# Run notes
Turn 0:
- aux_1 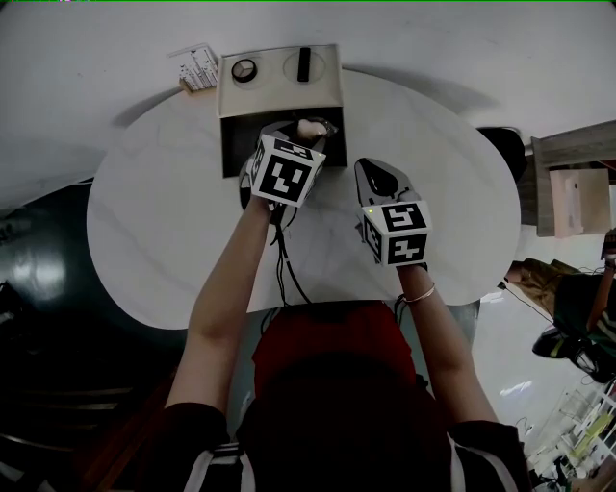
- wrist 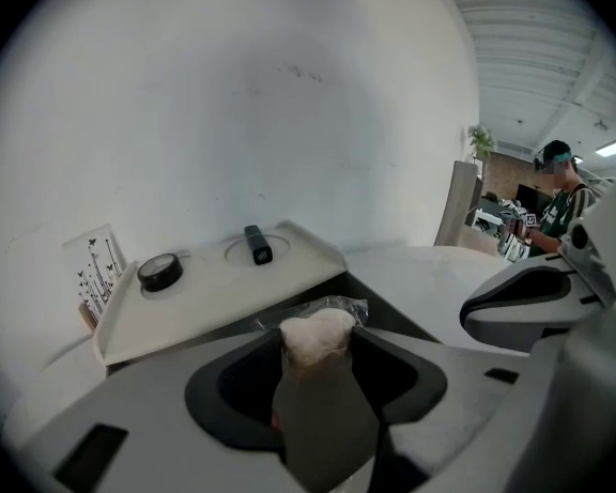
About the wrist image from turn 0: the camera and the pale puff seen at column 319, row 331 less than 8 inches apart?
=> Yes.
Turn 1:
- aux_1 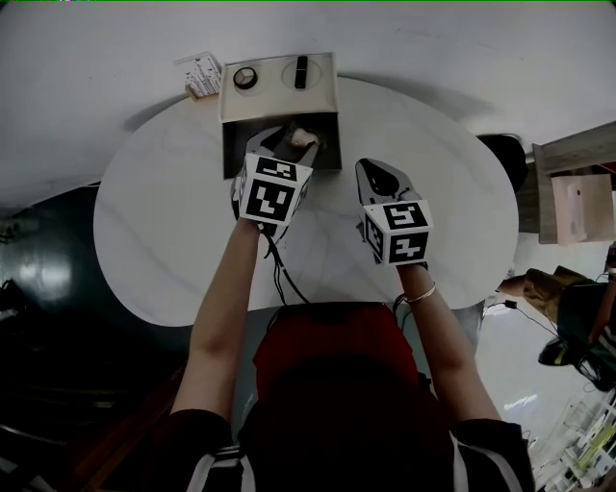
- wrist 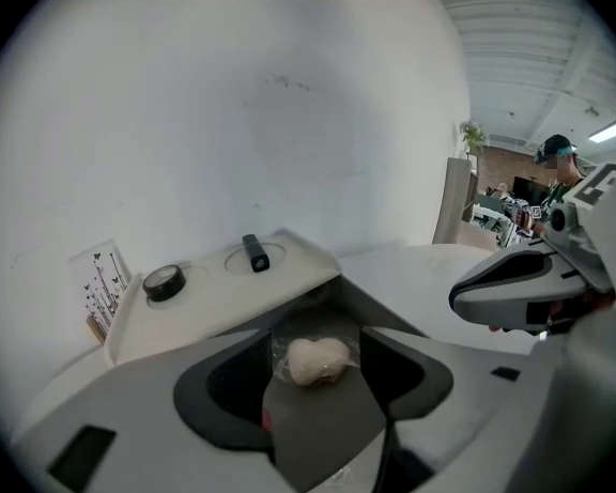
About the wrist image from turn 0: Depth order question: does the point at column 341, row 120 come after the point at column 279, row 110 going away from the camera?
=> Yes.
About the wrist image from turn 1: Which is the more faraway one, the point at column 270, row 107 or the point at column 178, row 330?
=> The point at column 270, row 107.
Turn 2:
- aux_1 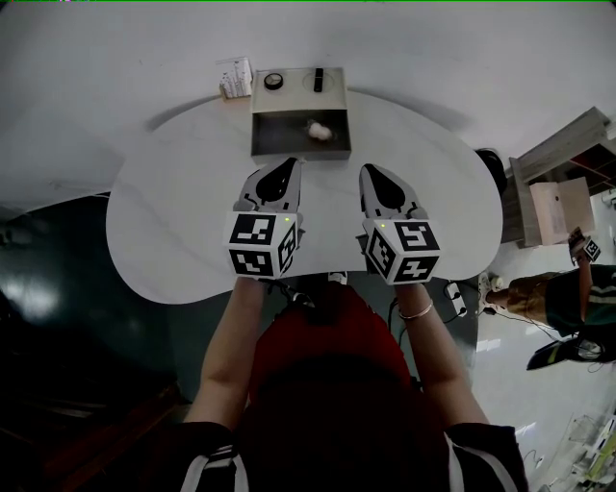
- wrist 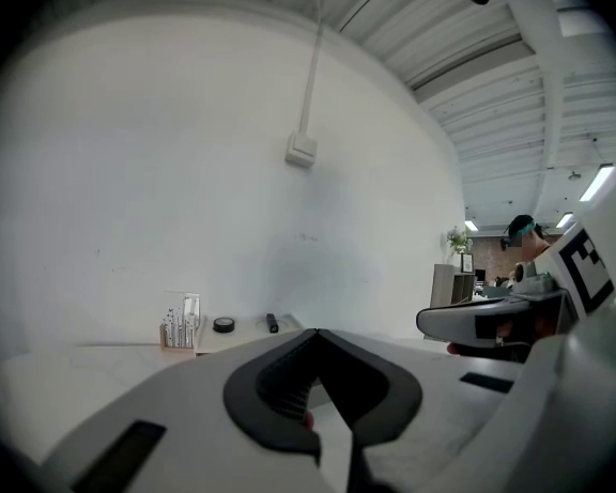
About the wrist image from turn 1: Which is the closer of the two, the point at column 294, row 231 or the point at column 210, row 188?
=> The point at column 210, row 188.
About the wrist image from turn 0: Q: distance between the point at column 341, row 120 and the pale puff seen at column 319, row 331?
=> 12 inches.
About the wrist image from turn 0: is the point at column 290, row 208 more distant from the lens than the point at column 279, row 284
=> Yes.
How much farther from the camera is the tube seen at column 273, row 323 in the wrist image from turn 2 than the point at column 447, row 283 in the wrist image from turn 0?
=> 5 inches.
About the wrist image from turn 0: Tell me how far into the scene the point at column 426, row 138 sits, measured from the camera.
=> 16 inches.
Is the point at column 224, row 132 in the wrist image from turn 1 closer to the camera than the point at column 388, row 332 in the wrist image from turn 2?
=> Yes.
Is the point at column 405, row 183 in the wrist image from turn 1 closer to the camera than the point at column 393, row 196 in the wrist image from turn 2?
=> Yes.
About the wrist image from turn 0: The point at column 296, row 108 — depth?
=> 8 inches.
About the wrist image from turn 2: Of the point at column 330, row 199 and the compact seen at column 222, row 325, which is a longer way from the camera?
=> The point at column 330, row 199.
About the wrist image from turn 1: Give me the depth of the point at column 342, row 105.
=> 10 inches.
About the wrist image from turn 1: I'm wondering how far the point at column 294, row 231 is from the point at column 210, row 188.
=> 6 inches.
